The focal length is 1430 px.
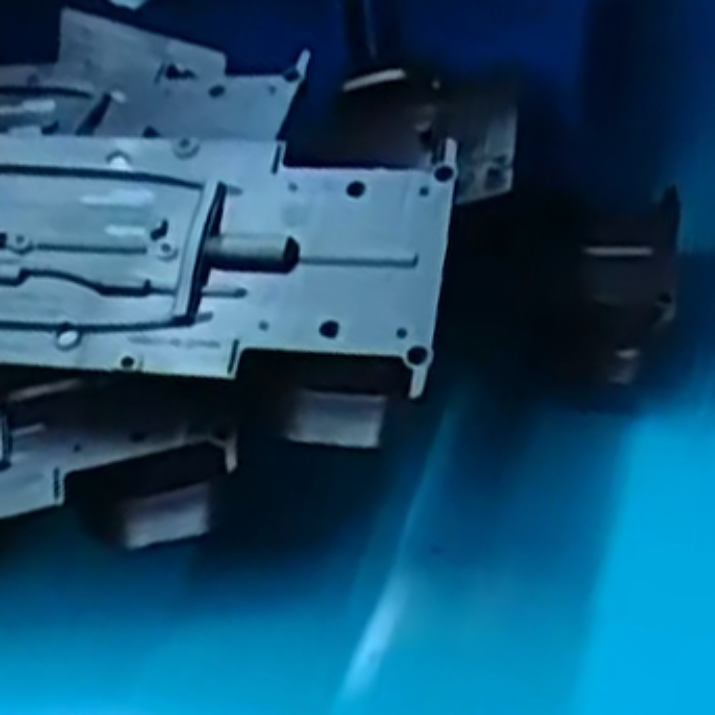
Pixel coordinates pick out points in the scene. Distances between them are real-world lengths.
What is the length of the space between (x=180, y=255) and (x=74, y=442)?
5.5cm

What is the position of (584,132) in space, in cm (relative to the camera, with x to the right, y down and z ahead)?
(7.8, -7.8, 49.4)

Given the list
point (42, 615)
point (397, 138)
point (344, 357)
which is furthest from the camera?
point (397, 138)

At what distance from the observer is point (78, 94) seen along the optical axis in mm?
413

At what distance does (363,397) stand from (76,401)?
7.6 centimetres

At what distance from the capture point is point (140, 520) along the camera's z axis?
0.364 m

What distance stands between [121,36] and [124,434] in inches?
7.02

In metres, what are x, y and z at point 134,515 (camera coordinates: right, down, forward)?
(-0.057, 0.040, 0.365)

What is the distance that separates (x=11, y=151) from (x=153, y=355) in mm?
78

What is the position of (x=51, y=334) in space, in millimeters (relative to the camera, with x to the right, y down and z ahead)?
(-75, -6, 347)

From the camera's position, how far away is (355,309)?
13.29 inches

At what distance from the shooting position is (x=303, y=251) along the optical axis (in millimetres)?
348

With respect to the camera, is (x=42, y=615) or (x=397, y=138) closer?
(x=42, y=615)

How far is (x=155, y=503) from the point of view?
1.191 ft

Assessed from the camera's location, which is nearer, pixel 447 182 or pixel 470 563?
pixel 447 182

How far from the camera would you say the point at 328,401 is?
13.68 inches

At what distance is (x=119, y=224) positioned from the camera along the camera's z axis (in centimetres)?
35.9

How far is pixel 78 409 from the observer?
0.363 metres

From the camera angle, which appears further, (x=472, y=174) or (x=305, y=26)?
(x=305, y=26)

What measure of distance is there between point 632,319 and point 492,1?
104mm

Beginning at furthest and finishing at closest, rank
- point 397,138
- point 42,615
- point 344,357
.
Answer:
point 397,138
point 42,615
point 344,357

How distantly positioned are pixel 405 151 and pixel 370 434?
114 millimetres

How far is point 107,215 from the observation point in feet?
1.186
